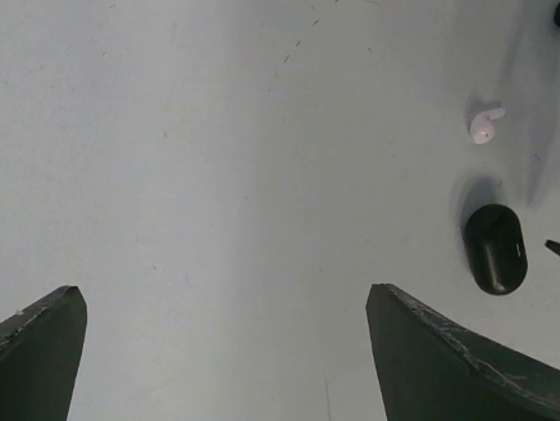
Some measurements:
Q: How far back from the lens is the spot at pixel x=394, y=59 (meters)?
A: ~0.339 m.
Q: Of the two, the spot at pixel x=180, y=306 and the spot at pixel x=391, y=207, which is closest to the camera?
A: The spot at pixel x=180, y=306.
Q: I want to know how far the spot at pixel x=180, y=306 is from the spot at pixel x=300, y=225. (in meters)
A: ~0.086 m.
Q: If I'm looking through this camera, how far away is the spot at pixel x=300, y=225 (meters)?
A: ~0.333 m.
Q: Less than 0.2 m from the camera: is that where the spot at pixel x=495, y=8 is?
A: No.
Q: Depth of the spot at pixel x=107, y=320 from the viewer (meters)?
A: ~0.292 m.
Q: Can you tell how far the spot at pixel x=110, y=12 is from the camera (meters)?
A: ~0.262 m.
